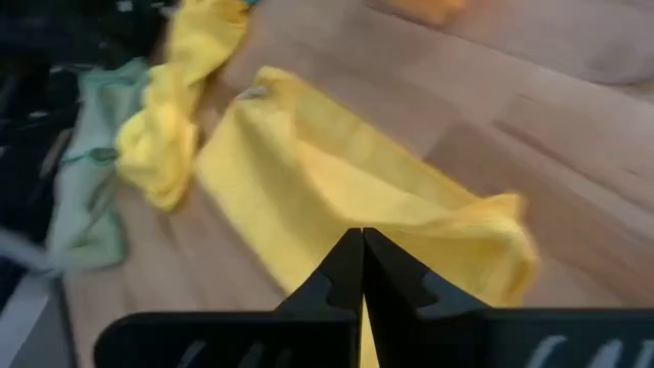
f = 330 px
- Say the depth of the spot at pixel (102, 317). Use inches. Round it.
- 16 in.
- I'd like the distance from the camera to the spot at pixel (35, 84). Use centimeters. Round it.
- 73 cm.
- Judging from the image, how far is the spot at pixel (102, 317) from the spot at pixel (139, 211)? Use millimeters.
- 139 mm.
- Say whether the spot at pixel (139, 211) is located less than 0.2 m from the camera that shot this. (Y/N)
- N.
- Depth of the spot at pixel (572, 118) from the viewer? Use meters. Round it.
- 0.18 m.
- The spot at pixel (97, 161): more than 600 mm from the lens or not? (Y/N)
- N.
